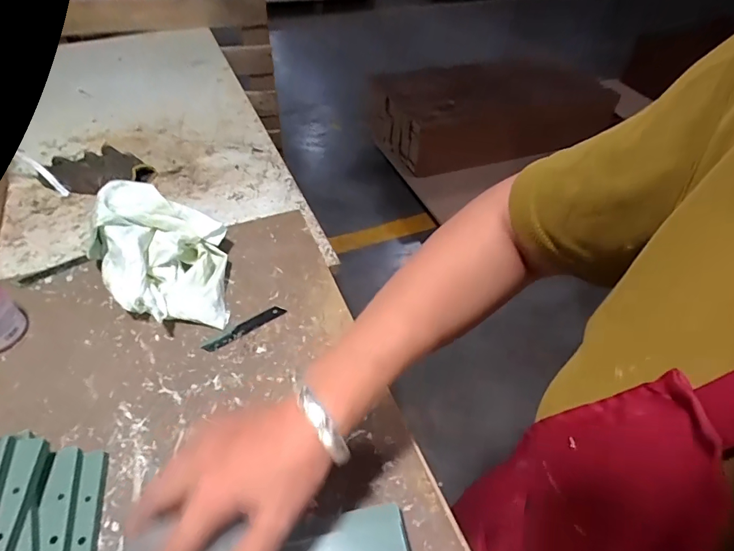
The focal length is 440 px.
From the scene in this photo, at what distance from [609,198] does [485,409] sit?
1.20 m

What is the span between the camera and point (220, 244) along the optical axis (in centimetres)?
58.5

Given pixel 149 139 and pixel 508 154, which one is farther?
pixel 508 154

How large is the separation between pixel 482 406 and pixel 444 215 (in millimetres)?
1073

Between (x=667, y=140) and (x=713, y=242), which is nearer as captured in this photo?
(x=713, y=242)

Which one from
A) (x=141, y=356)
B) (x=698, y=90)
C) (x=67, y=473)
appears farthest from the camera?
(x=141, y=356)

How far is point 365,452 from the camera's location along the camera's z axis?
416mm

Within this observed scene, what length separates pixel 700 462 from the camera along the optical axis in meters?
0.16

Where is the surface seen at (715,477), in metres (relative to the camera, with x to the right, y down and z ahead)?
(0.124, 0.072, 0.158)

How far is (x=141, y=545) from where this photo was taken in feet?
0.98

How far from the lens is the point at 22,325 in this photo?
495 mm

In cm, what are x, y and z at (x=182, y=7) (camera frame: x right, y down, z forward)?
(-49.3, -71.8, 118.8)

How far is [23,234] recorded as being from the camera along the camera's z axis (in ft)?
2.15

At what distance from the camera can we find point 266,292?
55.4 centimetres

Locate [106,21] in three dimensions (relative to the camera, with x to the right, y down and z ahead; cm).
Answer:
(-74.7, -72.7, 127.3)

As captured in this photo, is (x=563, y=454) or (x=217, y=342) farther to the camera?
(x=217, y=342)

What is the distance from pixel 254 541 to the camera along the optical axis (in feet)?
0.90

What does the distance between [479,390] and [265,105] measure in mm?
1184

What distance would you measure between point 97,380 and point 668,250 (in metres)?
0.51

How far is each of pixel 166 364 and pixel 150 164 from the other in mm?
452

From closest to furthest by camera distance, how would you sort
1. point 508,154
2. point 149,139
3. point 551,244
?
point 551,244
point 149,139
point 508,154

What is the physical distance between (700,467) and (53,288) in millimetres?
650

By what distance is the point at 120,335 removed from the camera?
20.02 inches
